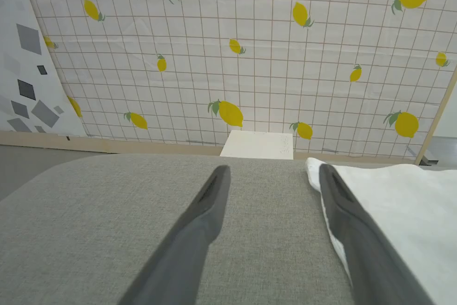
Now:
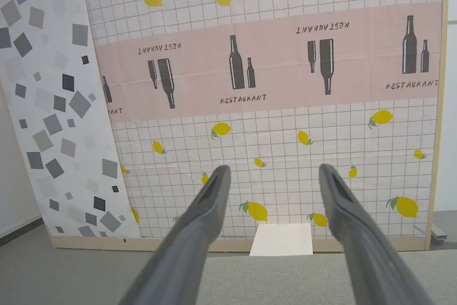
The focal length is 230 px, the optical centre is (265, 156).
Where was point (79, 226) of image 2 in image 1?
[8, 118]
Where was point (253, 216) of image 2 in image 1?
[224, 120]
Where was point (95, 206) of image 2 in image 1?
[21, 93]
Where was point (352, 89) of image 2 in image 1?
out of view
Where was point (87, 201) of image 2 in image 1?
[10, 85]
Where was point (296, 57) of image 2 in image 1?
out of view
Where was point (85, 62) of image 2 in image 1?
out of view
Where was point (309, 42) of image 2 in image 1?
out of view
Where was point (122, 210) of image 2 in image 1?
[57, 100]
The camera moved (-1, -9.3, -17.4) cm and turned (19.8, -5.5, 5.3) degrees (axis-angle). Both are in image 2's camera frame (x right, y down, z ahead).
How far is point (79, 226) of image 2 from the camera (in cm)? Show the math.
In image 1: (8, 118)
Lens distortion: too large to triangulate
Depth by eye ≈ 112.9 cm
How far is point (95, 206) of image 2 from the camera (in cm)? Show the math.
In image 1: (21, 93)
Lens distortion: too large to triangulate
Depth by eye ≈ 107.7 cm
